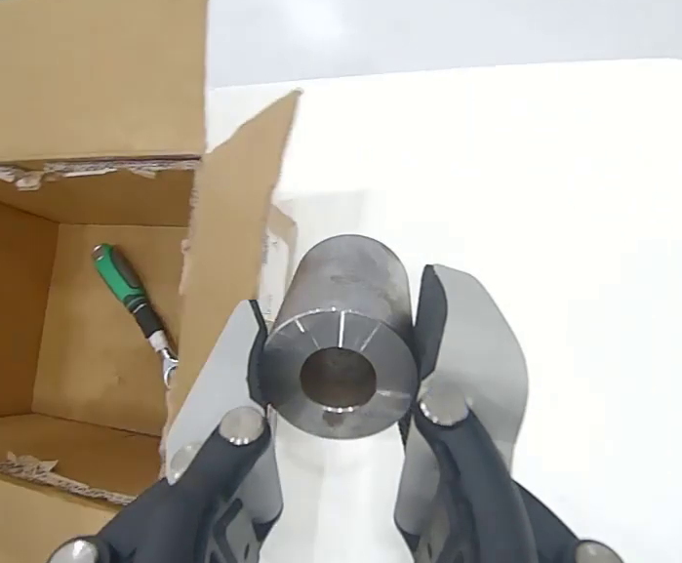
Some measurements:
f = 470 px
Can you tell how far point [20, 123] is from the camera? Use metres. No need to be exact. 0.37 metres
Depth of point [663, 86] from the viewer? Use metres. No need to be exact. 0.38 metres
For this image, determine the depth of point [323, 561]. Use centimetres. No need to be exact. 42 centimetres
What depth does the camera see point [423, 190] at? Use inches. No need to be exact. 17 inches
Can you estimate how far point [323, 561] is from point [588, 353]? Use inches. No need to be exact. 11 inches
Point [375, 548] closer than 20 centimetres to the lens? No
